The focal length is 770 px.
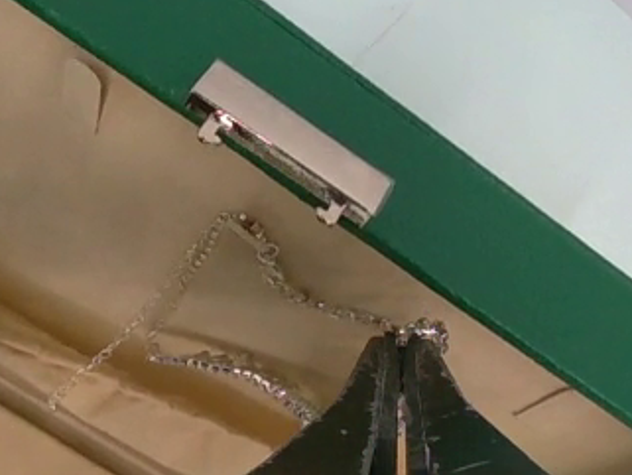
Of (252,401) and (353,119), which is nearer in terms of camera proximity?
(353,119)

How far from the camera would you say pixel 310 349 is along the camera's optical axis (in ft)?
0.697

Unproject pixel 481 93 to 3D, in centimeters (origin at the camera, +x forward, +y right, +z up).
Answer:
(38.7, 8.4, 7.3)

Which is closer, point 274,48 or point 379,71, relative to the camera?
point 274,48

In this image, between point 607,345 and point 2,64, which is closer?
point 607,345

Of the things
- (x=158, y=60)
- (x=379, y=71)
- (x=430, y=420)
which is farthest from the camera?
(x=379, y=71)

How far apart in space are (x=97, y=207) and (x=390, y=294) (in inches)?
3.28

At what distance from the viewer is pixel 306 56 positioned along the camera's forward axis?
0.489 feet

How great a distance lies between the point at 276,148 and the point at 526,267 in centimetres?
5.6

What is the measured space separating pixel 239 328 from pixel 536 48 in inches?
10.23

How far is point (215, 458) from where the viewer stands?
278 mm

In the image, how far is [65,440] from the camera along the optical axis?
29.5cm

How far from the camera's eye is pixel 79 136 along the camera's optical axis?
186mm

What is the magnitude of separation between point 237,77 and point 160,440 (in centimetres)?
17.7

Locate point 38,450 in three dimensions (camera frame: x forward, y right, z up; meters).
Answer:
(0.294, -0.102, -0.079)

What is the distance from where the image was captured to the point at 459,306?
5.75 inches

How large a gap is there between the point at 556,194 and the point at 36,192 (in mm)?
259

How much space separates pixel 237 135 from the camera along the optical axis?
138 mm

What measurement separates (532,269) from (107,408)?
180 mm

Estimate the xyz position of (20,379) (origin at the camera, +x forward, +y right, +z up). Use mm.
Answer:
(282, -103, -50)

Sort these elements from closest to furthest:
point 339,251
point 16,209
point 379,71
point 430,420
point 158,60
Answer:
point 430,420 < point 158,60 < point 339,251 < point 16,209 < point 379,71

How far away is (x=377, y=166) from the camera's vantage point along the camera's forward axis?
147 mm

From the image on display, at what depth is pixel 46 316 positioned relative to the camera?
26.3cm
